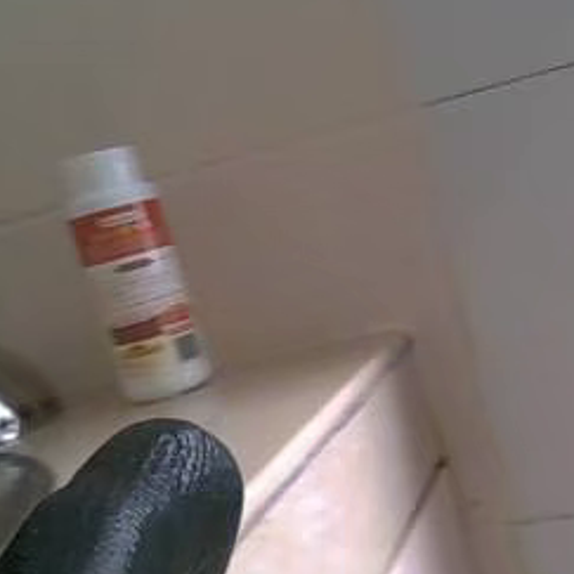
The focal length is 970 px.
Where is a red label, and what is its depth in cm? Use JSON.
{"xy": [121, 232], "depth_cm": 50.1}
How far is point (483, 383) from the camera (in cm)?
55.6
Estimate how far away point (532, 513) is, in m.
0.568
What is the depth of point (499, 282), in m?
0.540
